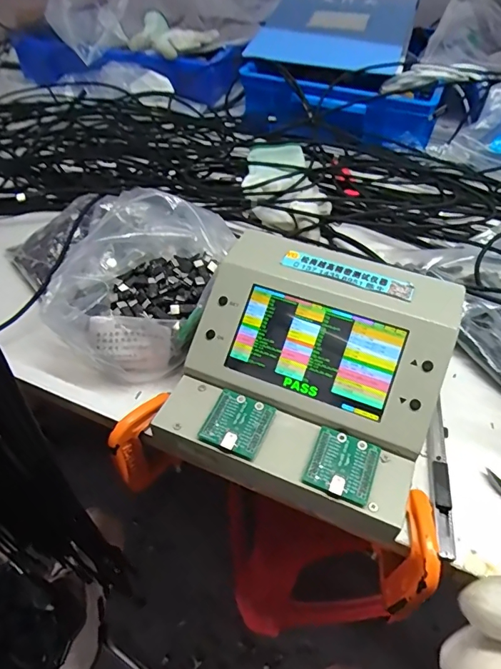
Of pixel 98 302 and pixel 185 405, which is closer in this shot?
pixel 185 405

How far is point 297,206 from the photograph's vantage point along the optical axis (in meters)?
0.475

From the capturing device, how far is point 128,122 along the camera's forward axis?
2.200 ft

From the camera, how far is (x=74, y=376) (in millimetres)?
360

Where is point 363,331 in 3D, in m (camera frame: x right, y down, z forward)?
(0.076, -0.002, 0.298)

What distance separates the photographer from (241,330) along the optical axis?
0.315 metres

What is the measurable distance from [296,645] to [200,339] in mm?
832

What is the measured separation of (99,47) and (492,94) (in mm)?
579

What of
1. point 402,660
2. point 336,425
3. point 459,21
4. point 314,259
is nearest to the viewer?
point 336,425

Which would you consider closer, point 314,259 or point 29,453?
point 314,259

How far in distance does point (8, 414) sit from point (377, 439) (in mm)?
474

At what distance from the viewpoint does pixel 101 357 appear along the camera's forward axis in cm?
32.9

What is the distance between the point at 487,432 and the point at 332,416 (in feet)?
0.410

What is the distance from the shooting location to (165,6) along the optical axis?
91.8 centimetres

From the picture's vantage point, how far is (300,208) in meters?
0.474

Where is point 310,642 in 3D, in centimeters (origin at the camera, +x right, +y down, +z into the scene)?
(11.8, 60.8, 87.7)

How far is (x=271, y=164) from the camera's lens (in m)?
0.548

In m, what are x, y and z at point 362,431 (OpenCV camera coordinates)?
(0.073, 0.063, 0.286)

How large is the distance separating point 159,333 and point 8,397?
0.320 metres

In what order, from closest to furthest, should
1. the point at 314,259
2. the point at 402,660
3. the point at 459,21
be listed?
the point at 314,259 < the point at 459,21 < the point at 402,660

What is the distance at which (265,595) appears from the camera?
814 mm

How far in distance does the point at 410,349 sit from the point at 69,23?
69.4cm

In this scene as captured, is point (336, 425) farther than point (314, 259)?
No
